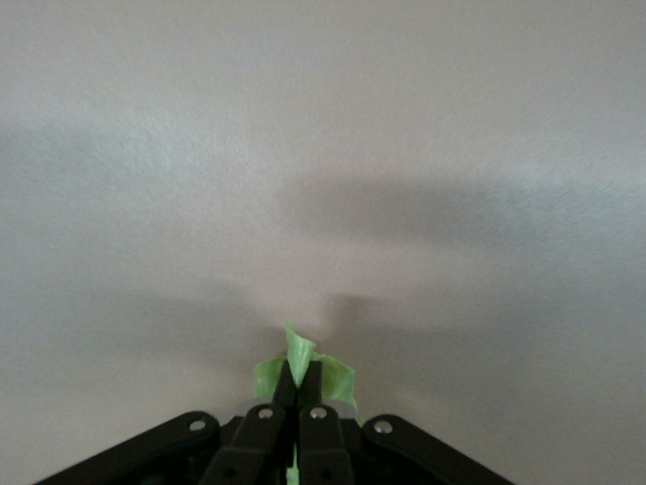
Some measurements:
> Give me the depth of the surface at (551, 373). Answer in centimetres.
Around 19.8 centimeters
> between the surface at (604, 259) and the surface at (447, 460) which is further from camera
The surface at (604, 259)
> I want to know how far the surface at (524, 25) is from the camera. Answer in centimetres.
Around 17.2 centimeters
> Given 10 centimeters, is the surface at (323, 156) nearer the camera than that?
No
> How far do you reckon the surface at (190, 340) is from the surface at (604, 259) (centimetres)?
Around 20.8 centimeters
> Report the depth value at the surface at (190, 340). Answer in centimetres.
Around 19.5 centimeters
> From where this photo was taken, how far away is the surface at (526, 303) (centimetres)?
Around 19.3 centimeters
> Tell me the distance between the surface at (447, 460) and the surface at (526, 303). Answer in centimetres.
Around 12.1 centimeters
